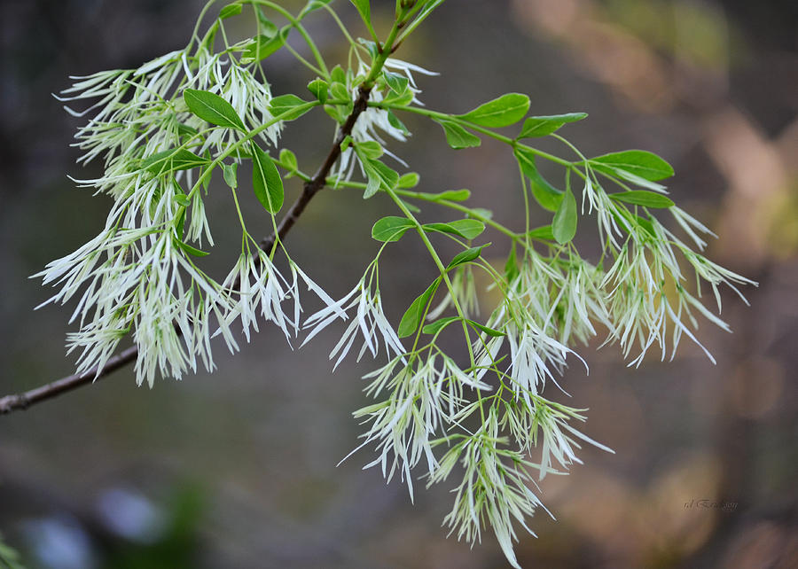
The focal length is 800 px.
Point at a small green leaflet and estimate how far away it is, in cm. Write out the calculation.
Position in the image: (634, 164)
Endpoints: (590, 159), (672, 168)
Apparent size = √((672 − 590)² + (168 − 159)²) = 82 px
Physical size ≈ 3.0 cm
Depth = focal length × physical size / apparent size = 800 × 3.0 / 82 = 29.3 cm
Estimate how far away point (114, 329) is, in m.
0.253
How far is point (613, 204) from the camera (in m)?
0.283
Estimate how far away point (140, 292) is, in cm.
24.6
